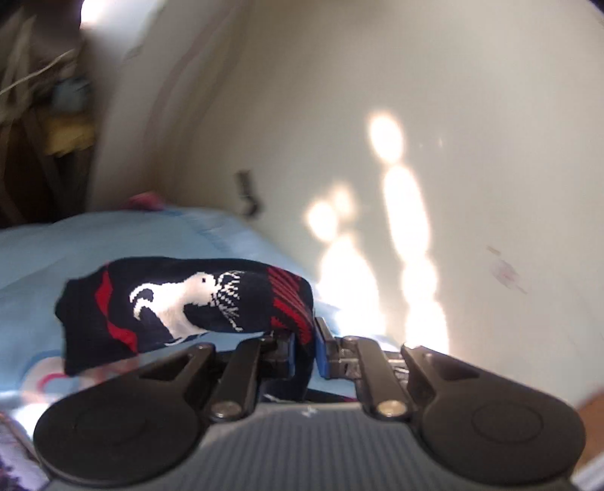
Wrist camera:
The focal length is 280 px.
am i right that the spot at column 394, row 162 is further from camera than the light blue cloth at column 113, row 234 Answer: Yep.
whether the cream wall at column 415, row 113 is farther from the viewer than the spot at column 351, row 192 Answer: Nope.
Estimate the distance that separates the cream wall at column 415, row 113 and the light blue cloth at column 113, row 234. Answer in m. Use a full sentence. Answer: The actual distance between the cream wall at column 415, row 113 and the light blue cloth at column 113, row 234 is close to 0.377 m.
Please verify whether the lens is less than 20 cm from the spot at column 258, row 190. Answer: Nope.
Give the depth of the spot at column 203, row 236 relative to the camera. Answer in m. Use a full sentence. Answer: The camera sees the spot at column 203, row 236 at a depth of 0.348 m.
